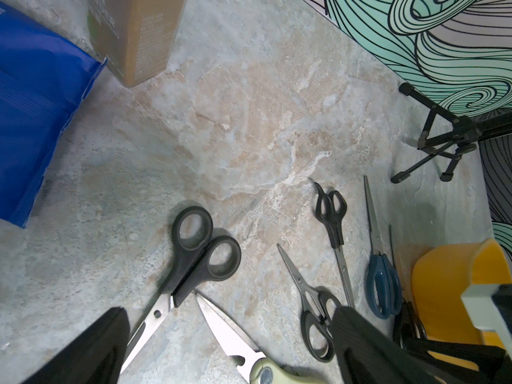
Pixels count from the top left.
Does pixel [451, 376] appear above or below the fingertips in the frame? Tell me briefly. In the frame, pixel [451, 376] is below the fingertips.
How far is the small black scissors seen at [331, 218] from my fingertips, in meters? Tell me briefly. Looks like 0.190 m.
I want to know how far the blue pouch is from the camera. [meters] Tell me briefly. I'd estimate 0.118 m.
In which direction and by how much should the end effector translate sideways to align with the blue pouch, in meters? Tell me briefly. Probably 0.120 m left.
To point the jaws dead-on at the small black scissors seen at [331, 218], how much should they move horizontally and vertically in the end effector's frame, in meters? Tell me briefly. Go 0.115 m right and 0.044 m down.
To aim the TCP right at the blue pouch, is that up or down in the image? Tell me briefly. Up.
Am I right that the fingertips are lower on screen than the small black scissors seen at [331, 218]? Yes.
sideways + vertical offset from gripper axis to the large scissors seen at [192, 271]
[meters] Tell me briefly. It's 0.029 m left and 0.034 m down.
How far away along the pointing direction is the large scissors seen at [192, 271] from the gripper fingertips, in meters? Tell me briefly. 0.060 m or so.
